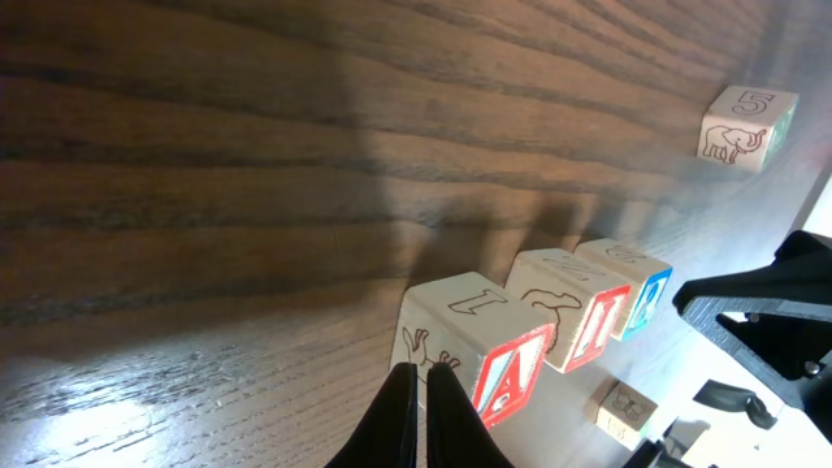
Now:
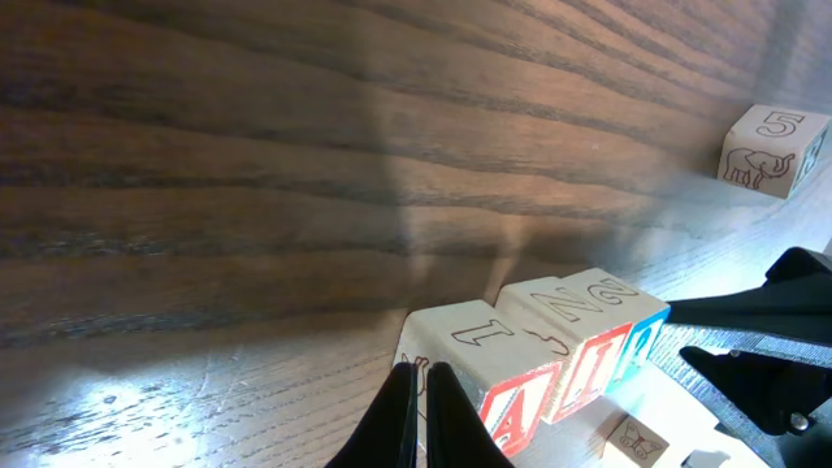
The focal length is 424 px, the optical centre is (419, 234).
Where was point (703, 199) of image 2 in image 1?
[686, 175]
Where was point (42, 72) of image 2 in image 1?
[161, 69]
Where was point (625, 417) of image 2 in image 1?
[617, 384]
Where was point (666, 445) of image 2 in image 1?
[655, 406]
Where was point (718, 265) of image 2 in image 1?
[698, 238]
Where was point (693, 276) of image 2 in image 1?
[677, 248]
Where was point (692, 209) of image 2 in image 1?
[675, 184]
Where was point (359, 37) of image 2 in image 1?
[402, 32]
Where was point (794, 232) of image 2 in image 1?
[766, 206]
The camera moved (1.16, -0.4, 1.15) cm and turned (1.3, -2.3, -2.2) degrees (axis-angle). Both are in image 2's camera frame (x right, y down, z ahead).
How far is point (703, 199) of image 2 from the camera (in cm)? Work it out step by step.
In image 1: (686, 175)
Lens distortion: small
Without the rotation = (686, 175) rotated by (-1.3, 2.3, 2.2) degrees = (712, 194)
Disparity in x = 712 - 703 = 9 px, too small to triangulate
Depth by eye ≈ 21.5 cm
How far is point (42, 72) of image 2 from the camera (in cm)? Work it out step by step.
In image 1: (161, 69)
Lens distortion: small
Without the rotation = (161, 69) rotated by (-1.3, 2.3, 2.2) degrees = (192, 74)
Disparity in x = 192 - 42 = 150 px
Pixels from centre = 192 - 419 = -227 px
Depth = (focal length · move right - pixels from centre · move ahead) / disparity = (424 · 1.16 - (-227) · 1.15) / 150 = (491.84 - (-261.05)) / 150 = 752.89 / 150 = 5.0 cm
